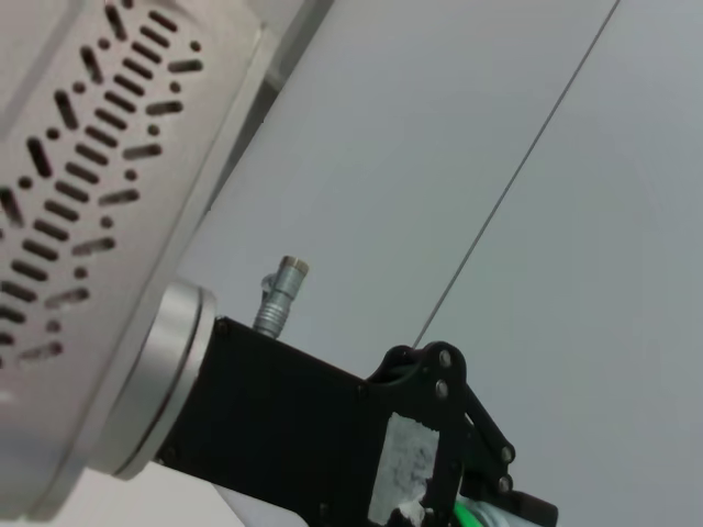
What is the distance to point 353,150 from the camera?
0.709 meters

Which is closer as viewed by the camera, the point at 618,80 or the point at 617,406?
the point at 617,406

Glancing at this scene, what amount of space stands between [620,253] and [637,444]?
136 mm

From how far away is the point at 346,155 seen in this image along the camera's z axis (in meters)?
0.713

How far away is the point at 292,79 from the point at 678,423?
60.0cm

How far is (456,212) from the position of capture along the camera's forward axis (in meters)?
0.591

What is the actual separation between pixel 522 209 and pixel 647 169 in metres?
0.099

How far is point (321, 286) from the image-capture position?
2.185 ft

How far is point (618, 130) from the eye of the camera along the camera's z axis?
0.523 meters

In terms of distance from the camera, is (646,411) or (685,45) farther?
(685,45)

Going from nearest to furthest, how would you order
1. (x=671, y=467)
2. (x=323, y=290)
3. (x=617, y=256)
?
1. (x=671, y=467)
2. (x=617, y=256)
3. (x=323, y=290)

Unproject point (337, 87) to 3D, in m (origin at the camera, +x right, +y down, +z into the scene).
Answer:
(-0.024, -0.204, 0.766)

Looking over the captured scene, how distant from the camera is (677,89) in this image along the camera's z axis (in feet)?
1.655

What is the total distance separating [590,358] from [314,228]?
1.084ft

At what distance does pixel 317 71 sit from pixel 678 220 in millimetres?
477

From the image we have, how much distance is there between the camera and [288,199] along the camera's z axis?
2.468ft

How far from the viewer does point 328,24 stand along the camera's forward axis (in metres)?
0.822

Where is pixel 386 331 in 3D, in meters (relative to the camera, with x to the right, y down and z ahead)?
(0.024, 0.059, 0.592)

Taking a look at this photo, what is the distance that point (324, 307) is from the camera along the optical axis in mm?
652

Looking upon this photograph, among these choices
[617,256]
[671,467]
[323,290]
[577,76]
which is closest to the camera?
[671,467]

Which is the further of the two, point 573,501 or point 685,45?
point 685,45

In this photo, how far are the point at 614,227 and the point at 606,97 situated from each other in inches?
4.63

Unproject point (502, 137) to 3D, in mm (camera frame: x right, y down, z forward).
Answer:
(126, -112, 588)
